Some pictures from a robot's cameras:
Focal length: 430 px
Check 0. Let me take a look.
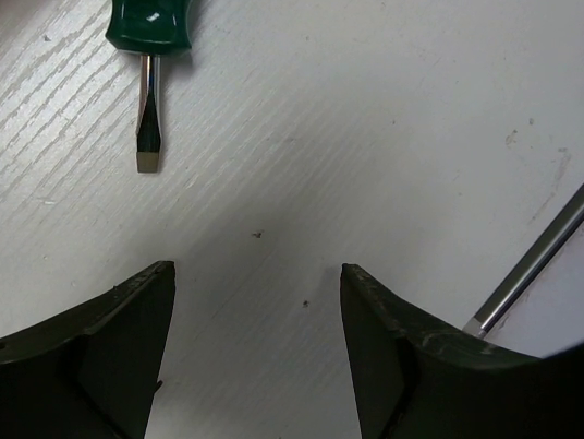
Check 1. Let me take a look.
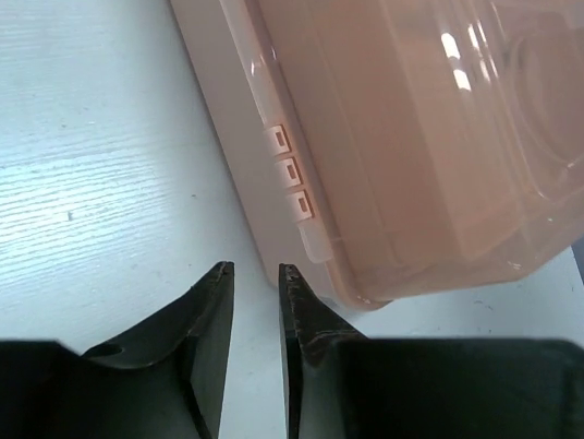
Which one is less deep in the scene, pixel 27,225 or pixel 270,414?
Pixel 27,225 is in front.
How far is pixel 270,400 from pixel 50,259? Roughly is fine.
About 0.19 m apart.
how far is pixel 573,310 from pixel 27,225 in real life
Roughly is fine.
They're about 0.66 m apart.
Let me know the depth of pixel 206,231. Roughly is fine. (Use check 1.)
About 0.33 m.
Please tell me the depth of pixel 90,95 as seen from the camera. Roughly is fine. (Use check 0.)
It's about 0.14 m away.
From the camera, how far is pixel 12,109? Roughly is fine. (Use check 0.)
Pixel 12,109 sits about 0.13 m away.
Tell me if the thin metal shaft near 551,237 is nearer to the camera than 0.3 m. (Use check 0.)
Yes.
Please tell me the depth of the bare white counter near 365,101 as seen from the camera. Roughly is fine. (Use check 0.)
Approximately 0.16 m.
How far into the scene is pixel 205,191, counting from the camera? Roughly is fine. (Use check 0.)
Around 0.15 m.
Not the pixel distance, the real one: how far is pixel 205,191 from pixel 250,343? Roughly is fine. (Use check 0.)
My estimate is 0.06 m.
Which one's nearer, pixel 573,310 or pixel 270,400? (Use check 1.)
Pixel 270,400.
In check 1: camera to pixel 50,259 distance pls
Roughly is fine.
It's about 0.27 m away.
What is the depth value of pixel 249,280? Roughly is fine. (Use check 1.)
That's 0.34 m.
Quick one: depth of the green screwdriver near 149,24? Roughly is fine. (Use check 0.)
Looks like 0.12 m.
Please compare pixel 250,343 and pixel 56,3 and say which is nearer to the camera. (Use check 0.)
That's pixel 56,3.
